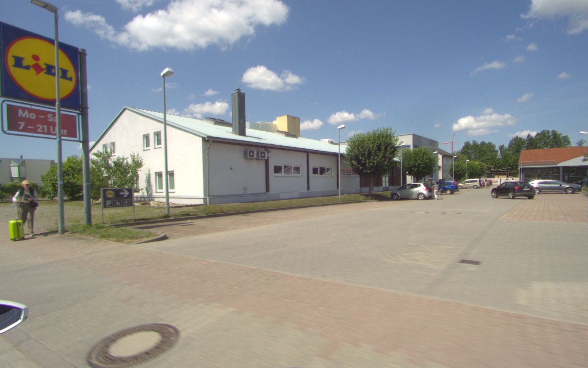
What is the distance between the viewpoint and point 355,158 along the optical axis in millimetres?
27234

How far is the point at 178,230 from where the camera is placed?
31.9ft

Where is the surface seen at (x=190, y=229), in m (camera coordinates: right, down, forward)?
(-3.47, 1.28, 10.05)

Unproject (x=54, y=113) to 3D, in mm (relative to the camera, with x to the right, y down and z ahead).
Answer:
(-7430, -2248, 9293)

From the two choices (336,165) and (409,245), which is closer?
(409,245)

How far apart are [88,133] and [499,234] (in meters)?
12.8

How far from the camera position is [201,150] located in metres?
17.9

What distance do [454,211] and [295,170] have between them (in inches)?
561

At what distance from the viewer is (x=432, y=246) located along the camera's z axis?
269 inches

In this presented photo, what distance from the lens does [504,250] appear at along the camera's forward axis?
6.25 meters

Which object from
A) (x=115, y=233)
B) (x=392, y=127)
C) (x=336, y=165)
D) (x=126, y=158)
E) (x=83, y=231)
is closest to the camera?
(x=115, y=233)

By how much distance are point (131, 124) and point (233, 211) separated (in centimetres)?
1376

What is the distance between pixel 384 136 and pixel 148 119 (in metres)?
19.8

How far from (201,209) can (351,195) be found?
16.6m

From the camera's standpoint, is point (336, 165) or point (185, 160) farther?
point (336, 165)

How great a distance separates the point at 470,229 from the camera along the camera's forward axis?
8911 mm

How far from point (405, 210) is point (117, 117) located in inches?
926

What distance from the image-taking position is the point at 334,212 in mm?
15587

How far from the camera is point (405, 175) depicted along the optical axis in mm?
45310

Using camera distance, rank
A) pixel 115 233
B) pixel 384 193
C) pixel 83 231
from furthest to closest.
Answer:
pixel 384 193
pixel 83 231
pixel 115 233

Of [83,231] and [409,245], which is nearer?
[409,245]

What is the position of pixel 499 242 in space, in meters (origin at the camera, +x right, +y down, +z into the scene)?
(4.78, 1.18, 7.02)

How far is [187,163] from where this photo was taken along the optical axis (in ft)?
62.1
